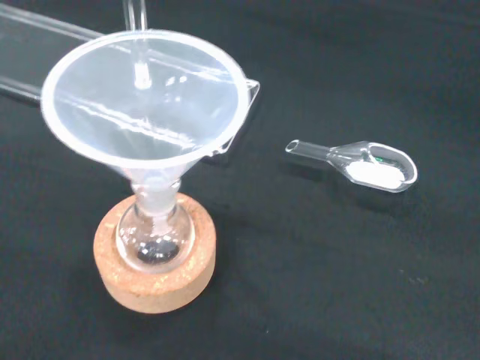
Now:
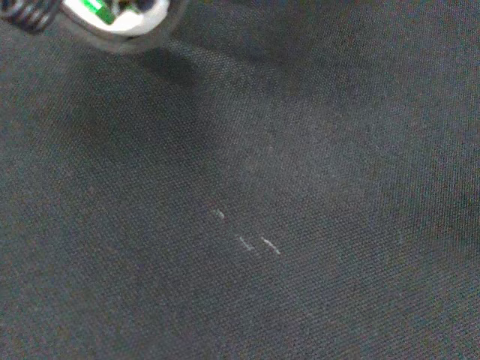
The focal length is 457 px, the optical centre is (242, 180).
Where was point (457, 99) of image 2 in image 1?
out of view
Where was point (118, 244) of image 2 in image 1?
[375, 274]
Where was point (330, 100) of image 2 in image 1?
[436, 224]
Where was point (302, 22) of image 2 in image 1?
[419, 194]
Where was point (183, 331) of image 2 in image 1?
[404, 301]
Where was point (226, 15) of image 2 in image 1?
[390, 193]
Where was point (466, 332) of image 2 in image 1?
out of view
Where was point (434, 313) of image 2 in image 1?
out of view
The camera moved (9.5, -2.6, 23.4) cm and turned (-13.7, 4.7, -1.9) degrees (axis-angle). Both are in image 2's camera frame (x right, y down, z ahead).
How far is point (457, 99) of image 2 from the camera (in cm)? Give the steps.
Match in image 1: out of view, so can't triangulate
Depth ≈ 13.9 cm
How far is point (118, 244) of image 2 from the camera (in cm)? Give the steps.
Match in image 1: (375, 274)
Lens distortion: small
Without the rotation = (375, 274) rotated by (13.7, -4.7, 1.9) degrees = (331, 166)
Parallax in x = 331 - 118 = 213 px
Pixels from centre = 331 - 242 = 89 px
Depth = (focal length · move right - pixels from centre · move ahead) / parallax = (457 · 9.5 - 89 · 23.4) / 213 = (4341.5 - 2082.6) / 213 = 2258.9 / 213 = 10.6 cm
